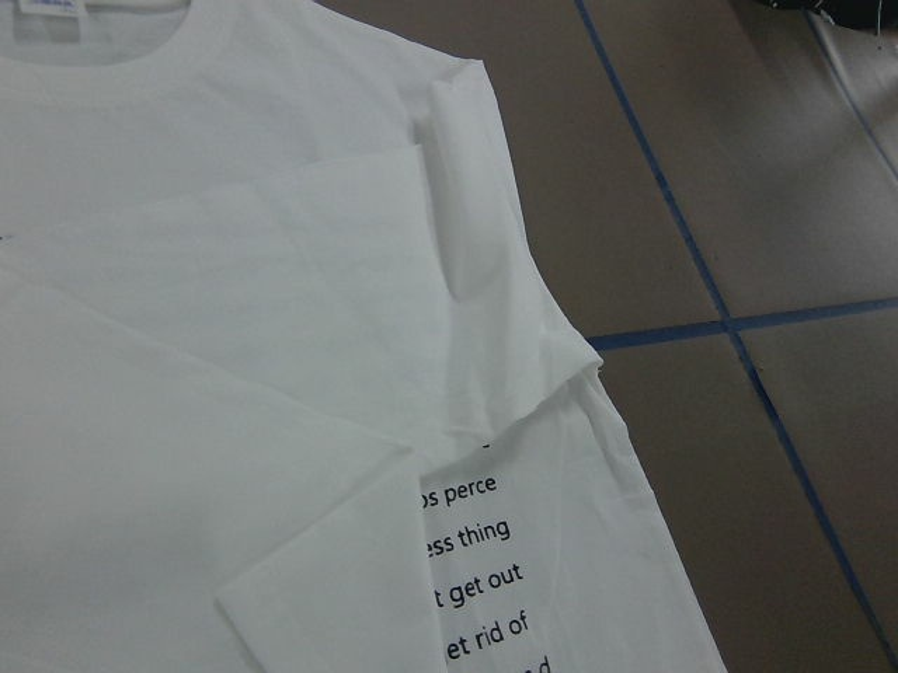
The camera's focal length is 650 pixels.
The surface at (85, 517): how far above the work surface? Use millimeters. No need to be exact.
0 mm
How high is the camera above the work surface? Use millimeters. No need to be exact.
301 mm
